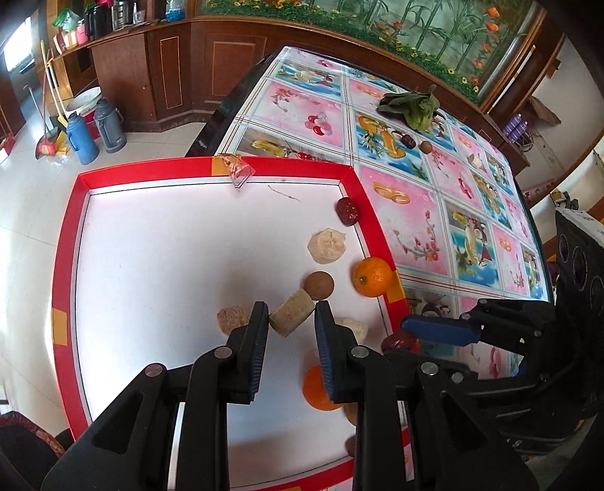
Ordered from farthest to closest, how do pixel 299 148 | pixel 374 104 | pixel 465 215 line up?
pixel 374 104 → pixel 465 215 → pixel 299 148

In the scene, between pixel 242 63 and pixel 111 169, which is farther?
pixel 242 63

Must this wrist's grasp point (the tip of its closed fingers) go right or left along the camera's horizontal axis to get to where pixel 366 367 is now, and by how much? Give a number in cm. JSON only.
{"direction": "right", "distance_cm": 2.6}

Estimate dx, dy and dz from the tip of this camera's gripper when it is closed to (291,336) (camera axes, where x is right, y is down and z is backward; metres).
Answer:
(0.001, 0.028, -0.028)

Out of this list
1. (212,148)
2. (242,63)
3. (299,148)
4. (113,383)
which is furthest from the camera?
(242,63)

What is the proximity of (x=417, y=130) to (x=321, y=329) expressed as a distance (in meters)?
0.452

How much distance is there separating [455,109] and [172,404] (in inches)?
66.08

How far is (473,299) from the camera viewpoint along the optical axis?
22.7cm

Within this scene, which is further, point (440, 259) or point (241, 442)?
point (440, 259)

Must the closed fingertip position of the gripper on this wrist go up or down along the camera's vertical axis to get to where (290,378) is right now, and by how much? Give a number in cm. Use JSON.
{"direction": "down", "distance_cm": 5.7}

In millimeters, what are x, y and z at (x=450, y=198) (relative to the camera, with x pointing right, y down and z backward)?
(251, -78, -297)

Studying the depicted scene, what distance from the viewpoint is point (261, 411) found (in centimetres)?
12.9

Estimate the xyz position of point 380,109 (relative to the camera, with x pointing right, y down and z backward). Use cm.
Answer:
(16.2, -25.1, -34.5)

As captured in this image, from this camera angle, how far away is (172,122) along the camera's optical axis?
118.7cm

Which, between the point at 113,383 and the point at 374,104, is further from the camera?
the point at 374,104

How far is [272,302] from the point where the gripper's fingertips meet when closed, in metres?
0.038

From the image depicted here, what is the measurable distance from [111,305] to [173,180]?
0.114 meters

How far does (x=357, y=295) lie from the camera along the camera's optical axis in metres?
0.188

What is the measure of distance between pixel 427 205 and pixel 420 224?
0.136 feet

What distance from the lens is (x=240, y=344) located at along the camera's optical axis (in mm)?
86

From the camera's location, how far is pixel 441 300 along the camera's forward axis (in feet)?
0.701

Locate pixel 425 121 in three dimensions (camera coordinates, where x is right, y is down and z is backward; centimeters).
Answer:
(24.9, -23.3, -33.1)

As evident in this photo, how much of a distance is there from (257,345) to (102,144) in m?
1.743

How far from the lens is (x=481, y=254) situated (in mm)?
265

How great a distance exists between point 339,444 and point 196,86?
1.584 metres

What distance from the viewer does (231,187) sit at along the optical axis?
7.79 inches

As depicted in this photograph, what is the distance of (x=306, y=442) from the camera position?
4.93 inches
